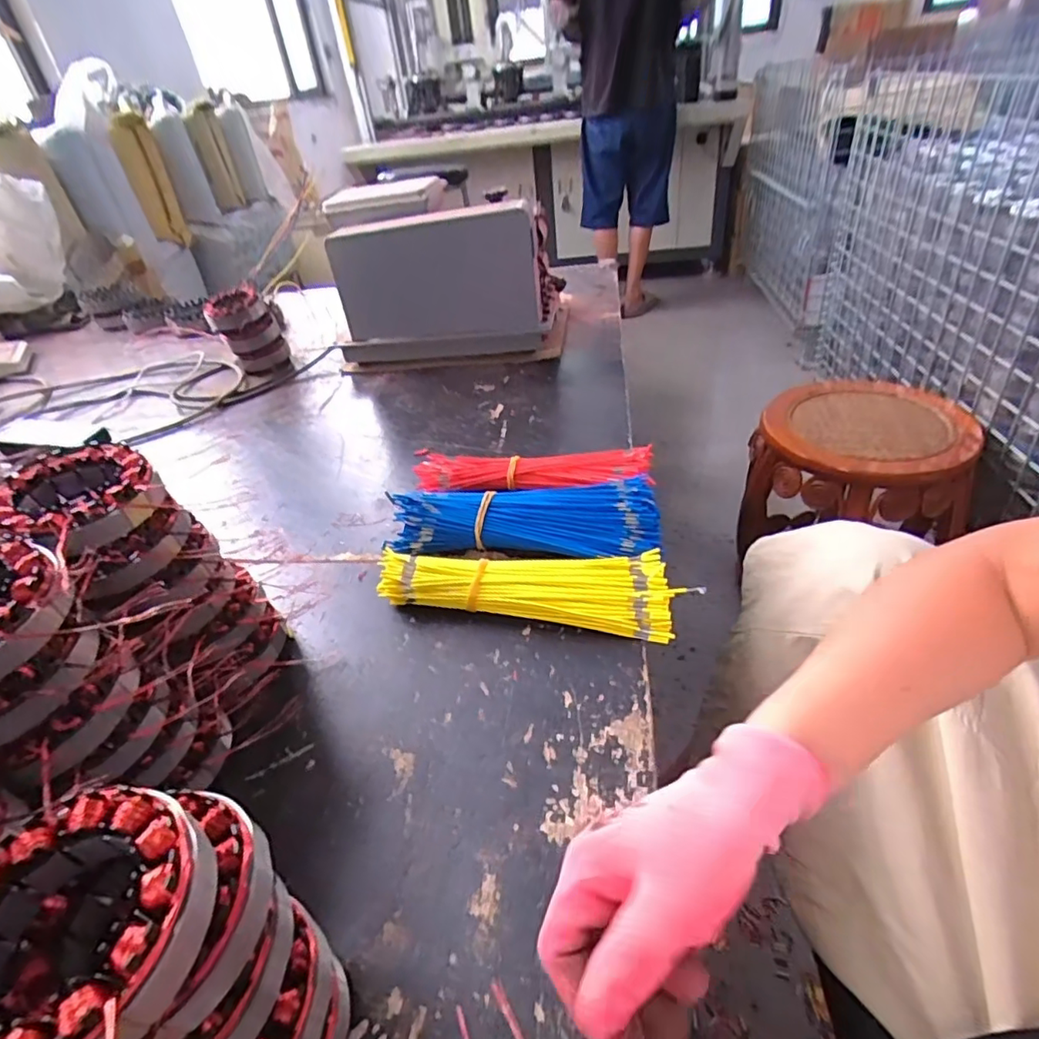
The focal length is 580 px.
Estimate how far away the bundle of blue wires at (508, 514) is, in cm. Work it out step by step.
Endpoints: (389, 541), (661, 526)
True span ≈ 25.3 cm
Span in pixels = √((661 - 389)² + (541 - 526)²) = 272 px
Distance = focal length × true span / span in pixels = 580 × 25.3 / 272 = 53.9 cm
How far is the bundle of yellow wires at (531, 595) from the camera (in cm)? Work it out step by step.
Endpoints: (382, 552), (678, 595)
True span ≈ 25.0 cm
Span in pixels = √((678 - 382)² + (595 - 552)²) = 299 px
Distance = focal length × true span / span in pixels = 580 × 25.0 / 299 = 48.5 cm
